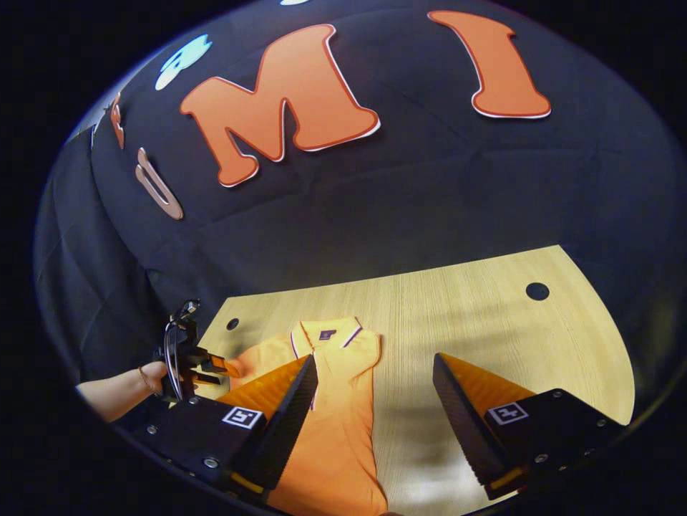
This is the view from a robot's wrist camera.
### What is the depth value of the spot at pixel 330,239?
52.9 centimeters

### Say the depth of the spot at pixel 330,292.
62.5 centimeters

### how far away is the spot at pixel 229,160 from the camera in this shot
40.1 centimeters

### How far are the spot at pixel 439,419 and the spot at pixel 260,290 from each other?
66.1 centimeters

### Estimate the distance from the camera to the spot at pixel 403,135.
32.3 centimeters

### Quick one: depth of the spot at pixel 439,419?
24.1 centimeters

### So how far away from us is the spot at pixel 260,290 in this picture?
73.2 centimeters

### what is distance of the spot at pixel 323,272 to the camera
62.1 centimeters

